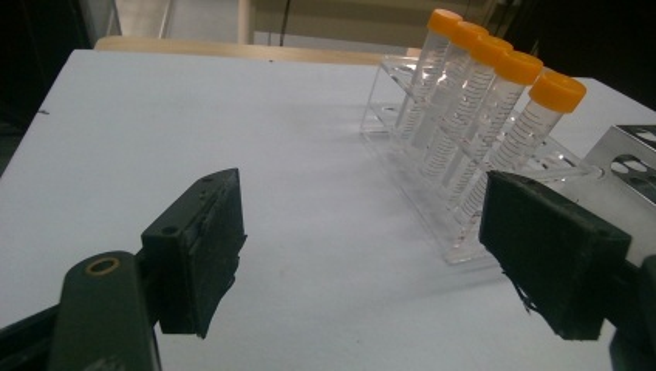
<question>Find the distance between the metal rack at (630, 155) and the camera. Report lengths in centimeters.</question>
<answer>24.9 cm</answer>
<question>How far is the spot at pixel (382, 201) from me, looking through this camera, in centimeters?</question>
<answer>25.3 cm</answer>
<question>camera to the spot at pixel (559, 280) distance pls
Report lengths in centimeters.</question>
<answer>7.3 cm</answer>
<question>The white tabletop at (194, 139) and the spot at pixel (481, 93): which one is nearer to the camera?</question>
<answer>the spot at pixel (481, 93)</answer>
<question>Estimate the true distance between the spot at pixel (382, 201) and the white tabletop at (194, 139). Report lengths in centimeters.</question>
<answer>15.5 cm</answer>
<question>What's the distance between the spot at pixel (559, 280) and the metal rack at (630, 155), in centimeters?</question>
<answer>25.3 cm</answer>
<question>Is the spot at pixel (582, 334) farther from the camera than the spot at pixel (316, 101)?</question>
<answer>nope</answer>
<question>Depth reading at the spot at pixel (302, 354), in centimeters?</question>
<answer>15.9 cm</answer>
